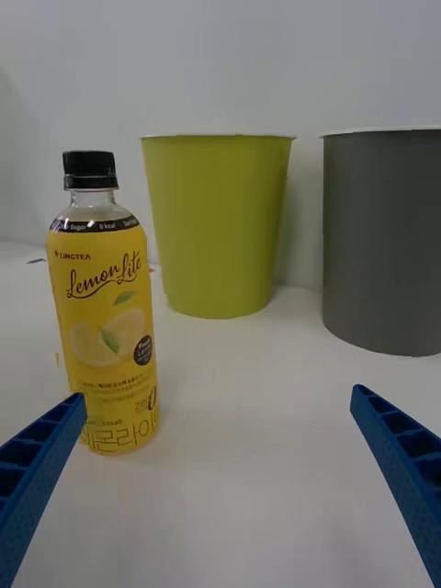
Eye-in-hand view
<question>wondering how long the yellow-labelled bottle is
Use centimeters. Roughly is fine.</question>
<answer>20</answer>
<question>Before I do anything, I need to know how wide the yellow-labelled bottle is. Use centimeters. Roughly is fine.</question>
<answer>6</answer>
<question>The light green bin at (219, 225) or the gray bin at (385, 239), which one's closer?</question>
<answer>gray bin</answer>
